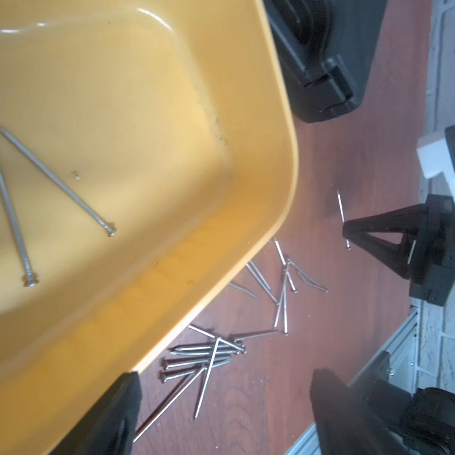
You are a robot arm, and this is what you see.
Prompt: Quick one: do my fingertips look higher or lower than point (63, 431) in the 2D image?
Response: Higher

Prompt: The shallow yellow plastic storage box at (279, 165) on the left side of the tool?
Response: No

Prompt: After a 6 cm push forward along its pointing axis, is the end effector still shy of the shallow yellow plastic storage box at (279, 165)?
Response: Yes

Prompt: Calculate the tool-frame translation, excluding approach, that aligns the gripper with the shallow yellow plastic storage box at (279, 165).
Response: Right: 3.7 cm, up: 4.8 cm

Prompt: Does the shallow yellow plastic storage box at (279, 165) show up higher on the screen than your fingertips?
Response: Yes

